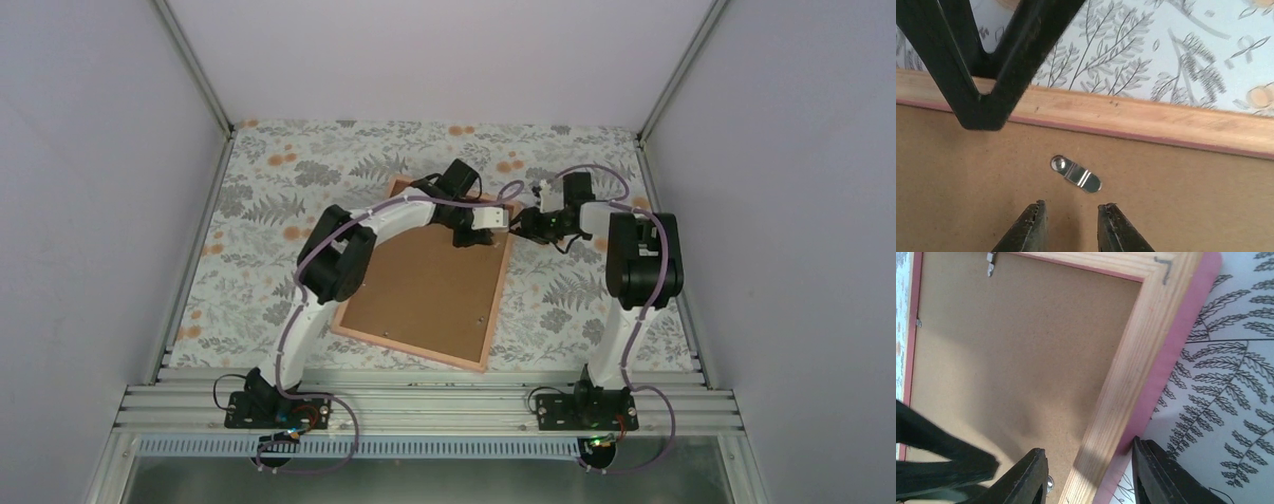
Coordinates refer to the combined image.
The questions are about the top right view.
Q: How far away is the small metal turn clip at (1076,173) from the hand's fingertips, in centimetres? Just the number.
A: 2.8
